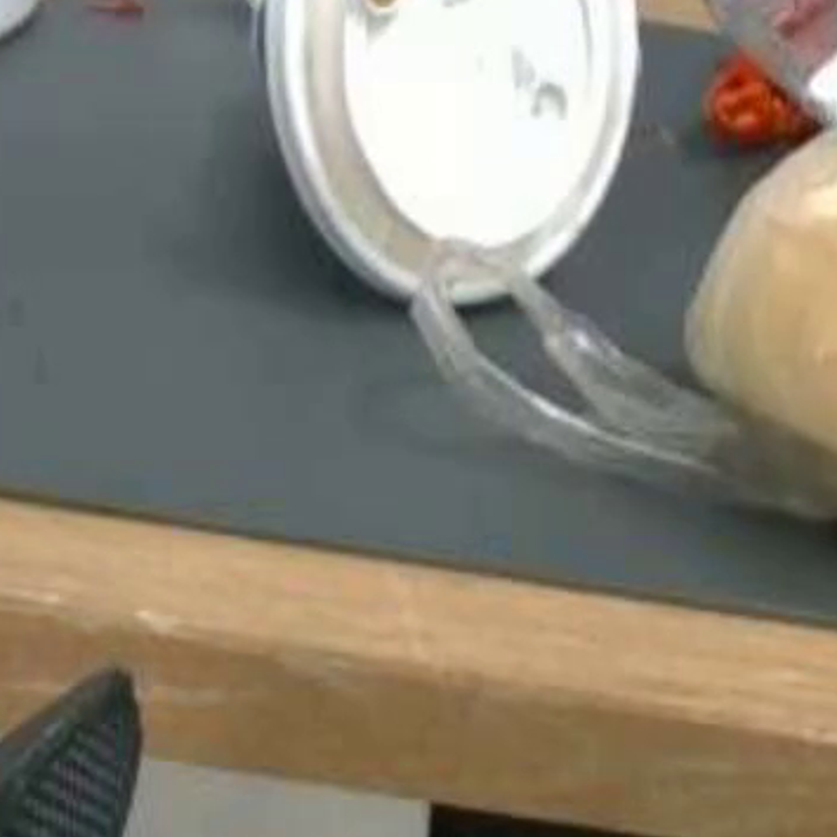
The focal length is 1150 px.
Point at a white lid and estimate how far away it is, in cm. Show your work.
Position in the image: (453, 3)
Edges: (268, 51), (636, 12)
Size in the image = √((636 - 268)² + (51 - 12)²) = 370 px
Actual size ≈ 8.8 cm
Distance = focal length · actual size / size in the image = 1150 · 8.8 / 370 = 27.4 cm
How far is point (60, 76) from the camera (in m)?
0.379
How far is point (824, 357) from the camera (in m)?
0.202
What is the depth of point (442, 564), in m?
0.208
